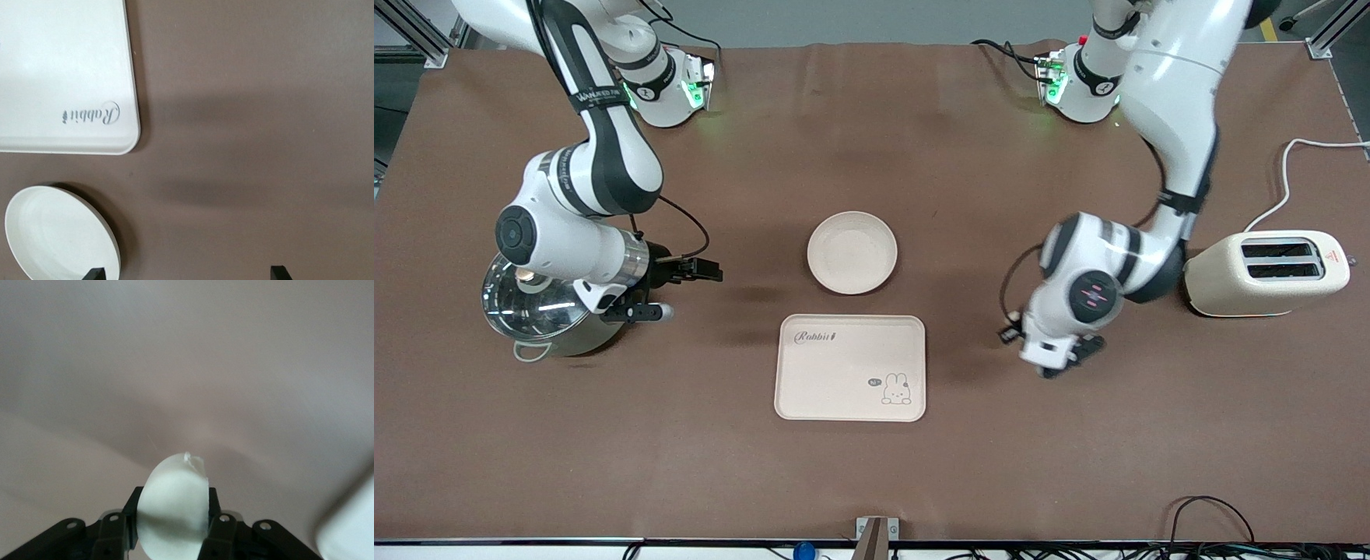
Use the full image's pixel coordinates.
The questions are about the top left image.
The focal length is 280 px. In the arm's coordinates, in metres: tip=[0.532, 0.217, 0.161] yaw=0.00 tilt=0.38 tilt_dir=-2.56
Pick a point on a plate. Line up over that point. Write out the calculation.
Plate: at (58, 245)
Where the gripper would land: (242, 180)
Error right in the image: about -0.281 m
Error up in the image: about -0.135 m
Image right, in the arm's axes = (cos(yaw), sin(yaw)) = (cos(0.00), sin(0.00)) = (1.000, 0.000)
Image up, in the arm's axes = (-sin(yaw), cos(yaw)) = (0.000, 1.000)
Move = error right * image right + error up * image up = -0.281 * (1.000, 0.000) + (-0.135) * (0.000, 1.000) = (-0.281, -0.135) m
New position = tip + move = (0.532, 0.217) + (-0.281, -0.135) = (0.251, 0.082) m
Length of the move = sqrt((-0.281)^2 + (-0.135)^2) = 0.312 m
Lined up to begin with (within 0.02 m)? 0.312 >= 0.02, so no
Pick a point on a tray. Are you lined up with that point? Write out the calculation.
Tray: at (47, 75)
Where the gripper would land: (242, 180)
Error right in the image: about -0.243 m
Error up in the image: about 0.113 m
Image right, in the arm's axes = (cos(yaw), sin(yaw)) = (cos(0.00), sin(0.00)) = (1.000, 0.000)
Image up, in the arm's axes = (-sin(yaw), cos(yaw)) = (0.000, 1.000)
Move = error right * image right + error up * image up = -0.243 * (1.000, 0.000) + 0.113 * (0.000, 1.000) = (-0.243, 0.113) m
New position = tip + move = (0.532, 0.217) + (-0.243, 0.113) = (0.289, 0.330) m
Length of the move = sqrt((-0.243)^2 + 0.113^2) = 0.268 m
Lined up (within 0.02 m)? 0.268 >= 0.02, so no
